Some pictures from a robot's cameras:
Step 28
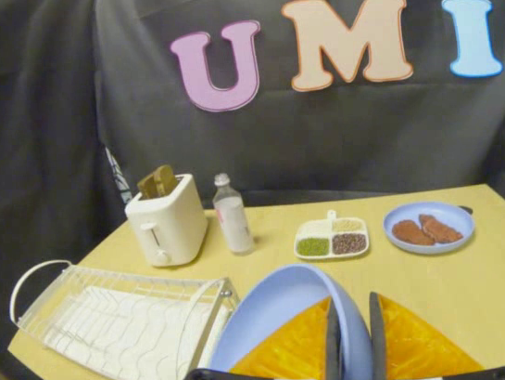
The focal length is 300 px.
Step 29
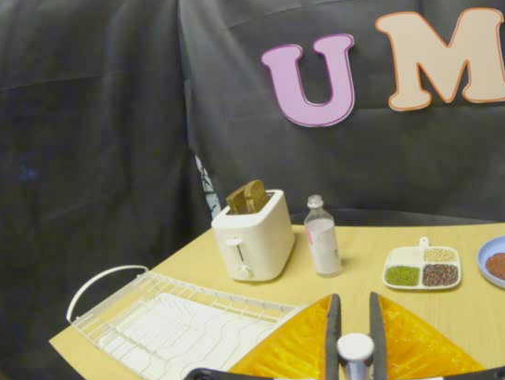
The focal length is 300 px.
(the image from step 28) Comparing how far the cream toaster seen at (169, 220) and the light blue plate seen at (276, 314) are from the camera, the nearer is the light blue plate.
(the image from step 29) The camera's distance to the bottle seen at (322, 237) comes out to 0.567 m.
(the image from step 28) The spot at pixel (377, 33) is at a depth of 0.692 m.
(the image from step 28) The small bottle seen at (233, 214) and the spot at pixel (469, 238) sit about 0.481 m from each other.
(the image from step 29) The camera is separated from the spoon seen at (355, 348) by 0.090 m.
